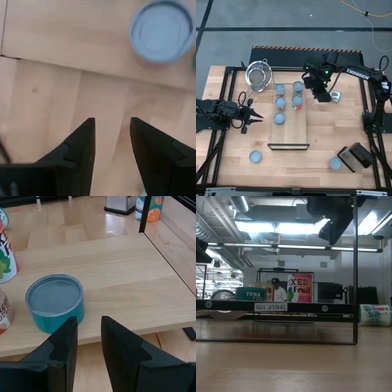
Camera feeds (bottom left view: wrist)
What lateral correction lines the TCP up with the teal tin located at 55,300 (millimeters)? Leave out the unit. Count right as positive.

-28

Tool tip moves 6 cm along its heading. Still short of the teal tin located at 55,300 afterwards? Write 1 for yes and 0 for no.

1

